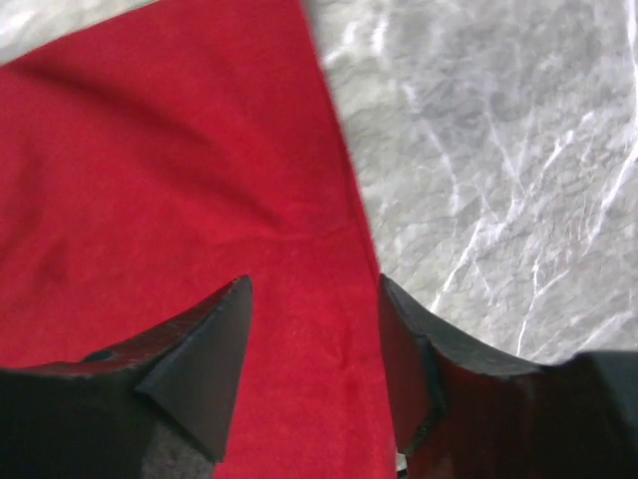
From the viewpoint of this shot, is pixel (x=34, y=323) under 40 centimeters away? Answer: Yes.
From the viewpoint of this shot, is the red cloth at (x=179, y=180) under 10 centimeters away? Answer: No.
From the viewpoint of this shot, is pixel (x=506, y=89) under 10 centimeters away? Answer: No.
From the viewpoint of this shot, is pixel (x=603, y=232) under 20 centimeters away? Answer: No.
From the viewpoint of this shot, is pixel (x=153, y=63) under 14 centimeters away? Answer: No.
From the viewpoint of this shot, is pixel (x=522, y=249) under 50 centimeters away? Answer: Yes.
